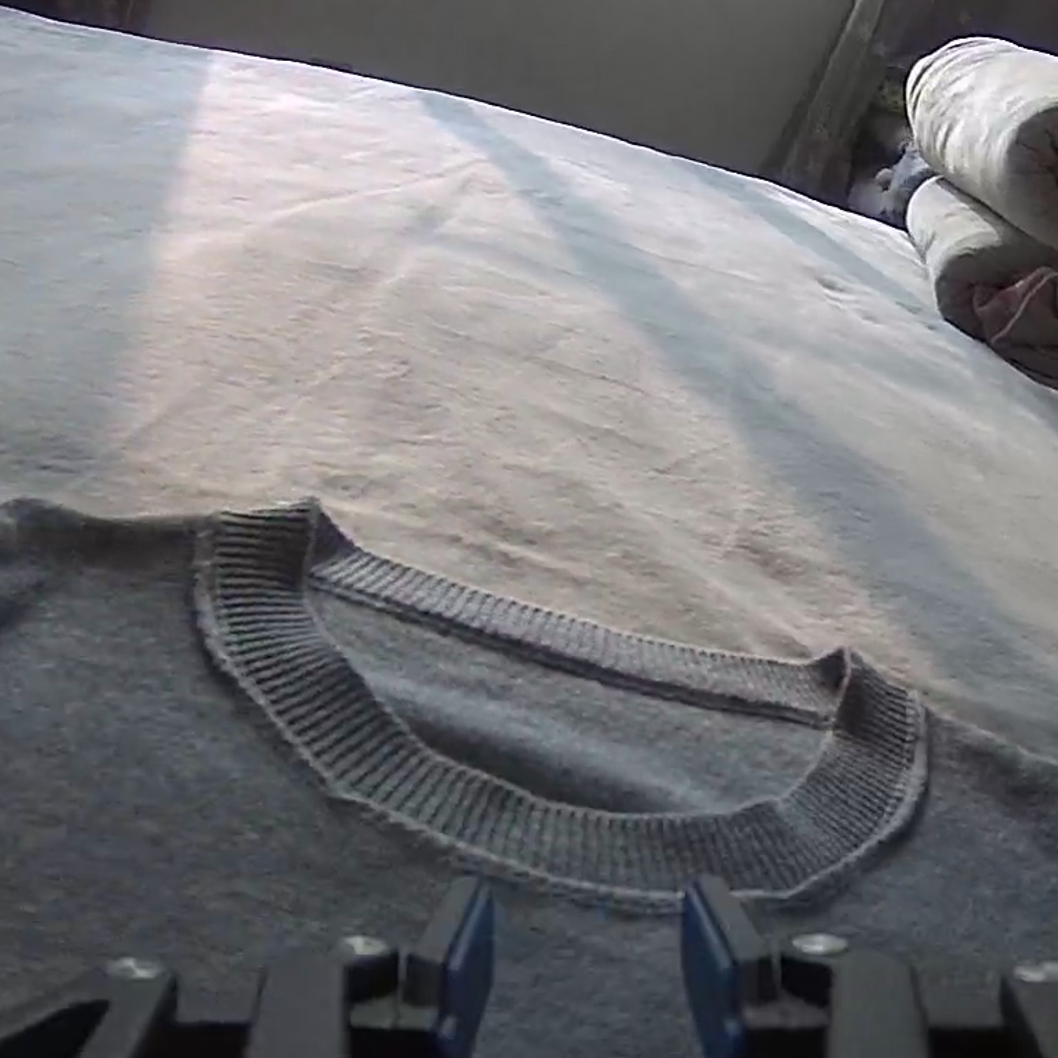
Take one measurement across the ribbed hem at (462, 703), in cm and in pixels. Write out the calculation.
True size: about 17.1 cm
Edge pixels: (201, 631), (902, 825)
Size in pixels = sqrt((902 - 201)^2 + (825 - 631)^2) = 727 px
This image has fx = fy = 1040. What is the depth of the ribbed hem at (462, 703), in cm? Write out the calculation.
Depth = focal length * true size / size in pixels = 1040 * 17.1 / 727 = 24.5 cm
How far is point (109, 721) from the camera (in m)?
0.197
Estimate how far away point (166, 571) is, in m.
0.233
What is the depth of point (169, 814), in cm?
18.3
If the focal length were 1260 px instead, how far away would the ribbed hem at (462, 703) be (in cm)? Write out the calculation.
Depth = focal length * true size / size in pixels = 1260 * 17.1 / 727 = 29.6 cm
